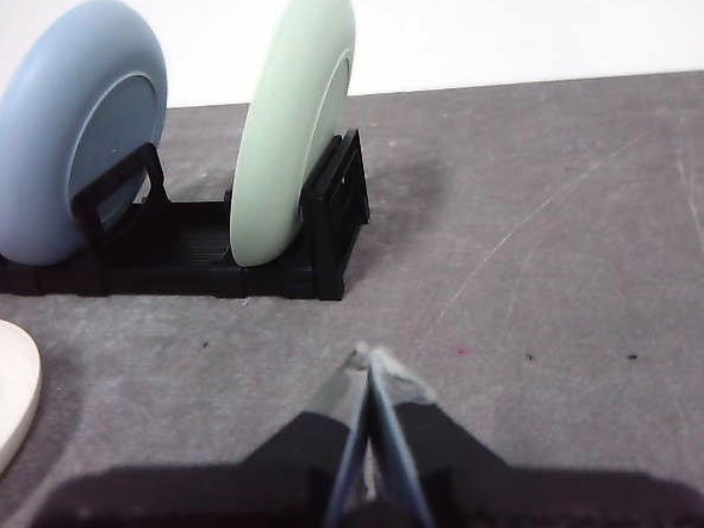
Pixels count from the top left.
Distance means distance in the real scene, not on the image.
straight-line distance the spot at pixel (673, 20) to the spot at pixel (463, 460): 748 millimetres
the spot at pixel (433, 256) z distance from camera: 392 millimetres
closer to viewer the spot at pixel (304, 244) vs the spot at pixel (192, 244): the spot at pixel (304, 244)
